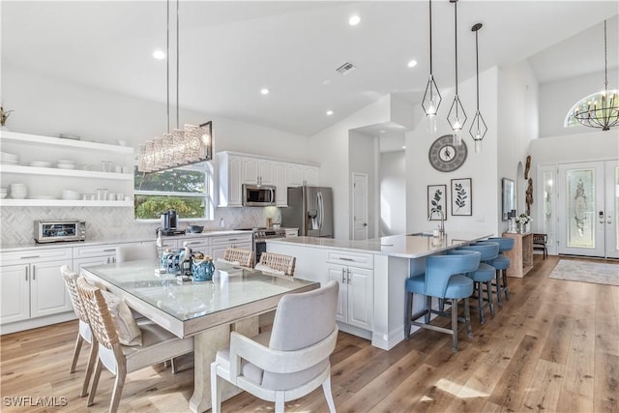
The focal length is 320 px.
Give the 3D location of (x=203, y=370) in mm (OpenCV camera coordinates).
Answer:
(-669, 1039, 2039)

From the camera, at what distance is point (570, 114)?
873 centimetres

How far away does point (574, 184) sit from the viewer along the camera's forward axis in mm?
8133

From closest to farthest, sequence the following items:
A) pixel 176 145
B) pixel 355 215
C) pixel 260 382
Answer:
1. pixel 260 382
2. pixel 176 145
3. pixel 355 215

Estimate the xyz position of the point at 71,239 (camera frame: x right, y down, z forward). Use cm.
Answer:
(-291, 40, 393)

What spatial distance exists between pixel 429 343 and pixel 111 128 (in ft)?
16.1

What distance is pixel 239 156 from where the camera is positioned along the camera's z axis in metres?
5.68

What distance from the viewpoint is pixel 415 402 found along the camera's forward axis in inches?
84.8

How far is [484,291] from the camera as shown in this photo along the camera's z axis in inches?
190

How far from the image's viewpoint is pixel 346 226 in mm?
6809

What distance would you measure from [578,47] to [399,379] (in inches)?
329

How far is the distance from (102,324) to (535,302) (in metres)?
4.99

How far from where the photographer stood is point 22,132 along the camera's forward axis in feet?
12.7

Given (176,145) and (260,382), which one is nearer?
(260,382)

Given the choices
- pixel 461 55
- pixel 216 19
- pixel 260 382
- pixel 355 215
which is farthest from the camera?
pixel 355 215

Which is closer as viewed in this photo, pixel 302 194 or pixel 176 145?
pixel 176 145

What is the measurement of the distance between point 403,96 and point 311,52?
2.58 metres

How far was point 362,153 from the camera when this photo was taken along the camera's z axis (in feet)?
23.4

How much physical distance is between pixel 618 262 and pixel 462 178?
172 inches

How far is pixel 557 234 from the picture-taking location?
8336mm

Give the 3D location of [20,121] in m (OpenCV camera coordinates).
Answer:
(-3.47, -1.02, 3.88)

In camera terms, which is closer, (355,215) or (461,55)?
(461,55)

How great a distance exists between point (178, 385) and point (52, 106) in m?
3.87
